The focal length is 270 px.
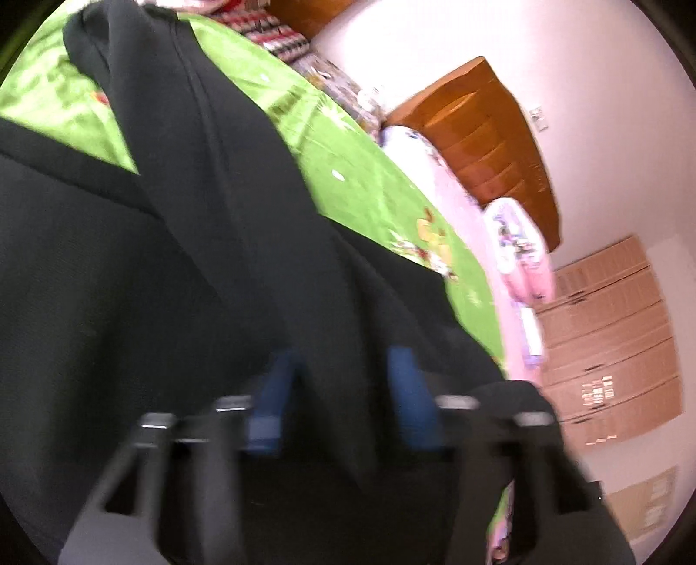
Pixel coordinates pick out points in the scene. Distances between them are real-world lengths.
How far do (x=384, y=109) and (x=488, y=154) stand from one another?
0.648 meters

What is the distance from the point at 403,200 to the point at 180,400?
1.126 feet

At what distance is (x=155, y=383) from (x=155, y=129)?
130 mm

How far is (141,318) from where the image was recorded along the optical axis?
0.088 meters

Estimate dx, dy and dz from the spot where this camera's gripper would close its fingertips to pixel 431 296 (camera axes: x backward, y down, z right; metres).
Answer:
(-0.111, -0.027, 0.078)

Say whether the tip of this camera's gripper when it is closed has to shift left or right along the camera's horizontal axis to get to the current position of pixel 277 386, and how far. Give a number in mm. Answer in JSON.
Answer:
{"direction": "left", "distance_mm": 22}

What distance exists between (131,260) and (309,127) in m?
0.227

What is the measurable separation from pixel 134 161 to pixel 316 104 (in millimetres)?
258

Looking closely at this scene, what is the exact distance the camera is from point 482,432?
57 mm

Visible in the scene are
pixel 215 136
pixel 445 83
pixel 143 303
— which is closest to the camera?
pixel 143 303

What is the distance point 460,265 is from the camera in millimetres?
447

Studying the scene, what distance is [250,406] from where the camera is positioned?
0.070m

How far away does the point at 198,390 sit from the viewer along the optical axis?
9.7 cm

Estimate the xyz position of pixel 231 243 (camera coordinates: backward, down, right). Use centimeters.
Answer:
(-11.3, -2.0, -5.2)

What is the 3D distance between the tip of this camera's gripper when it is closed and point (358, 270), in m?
0.055

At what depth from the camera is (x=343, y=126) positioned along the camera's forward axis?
0.305m

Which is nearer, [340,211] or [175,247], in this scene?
[175,247]

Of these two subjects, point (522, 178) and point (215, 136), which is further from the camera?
point (522, 178)

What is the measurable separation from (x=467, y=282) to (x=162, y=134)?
18.48 inches

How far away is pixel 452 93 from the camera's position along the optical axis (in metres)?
1.024

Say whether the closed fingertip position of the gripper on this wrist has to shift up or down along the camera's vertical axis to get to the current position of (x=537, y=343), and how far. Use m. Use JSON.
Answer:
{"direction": "down", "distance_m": 0.314}

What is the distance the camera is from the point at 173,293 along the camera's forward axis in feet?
0.337

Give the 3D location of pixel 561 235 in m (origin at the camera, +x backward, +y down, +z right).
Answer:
(-1.892, -0.485, 2.010)

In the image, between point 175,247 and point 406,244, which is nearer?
point 175,247

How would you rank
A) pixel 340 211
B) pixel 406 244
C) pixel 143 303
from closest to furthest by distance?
1. pixel 143 303
2. pixel 340 211
3. pixel 406 244

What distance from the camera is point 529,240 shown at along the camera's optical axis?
1.230 metres

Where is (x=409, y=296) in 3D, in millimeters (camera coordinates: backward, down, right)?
(-217, 7, 52)
